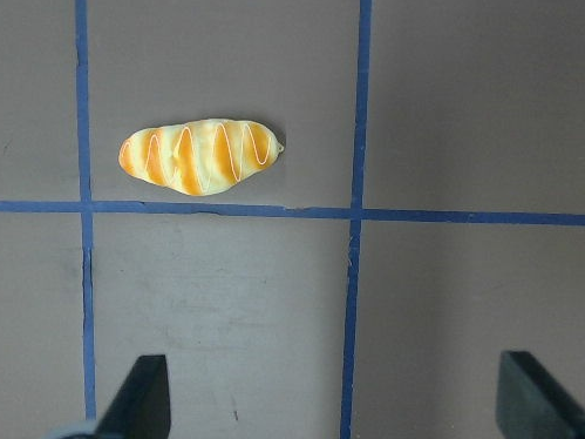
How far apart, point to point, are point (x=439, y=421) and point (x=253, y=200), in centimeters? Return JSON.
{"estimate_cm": 27.0}
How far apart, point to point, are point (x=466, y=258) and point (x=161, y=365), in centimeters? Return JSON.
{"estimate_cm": 39.9}
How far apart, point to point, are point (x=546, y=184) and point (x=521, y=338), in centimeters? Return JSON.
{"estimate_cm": 14.0}
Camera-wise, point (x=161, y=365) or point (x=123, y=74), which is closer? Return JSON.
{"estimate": "point (x=161, y=365)"}
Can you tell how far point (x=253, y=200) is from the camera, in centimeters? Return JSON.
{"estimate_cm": 48.6}
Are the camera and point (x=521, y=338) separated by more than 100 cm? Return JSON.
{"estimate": false}
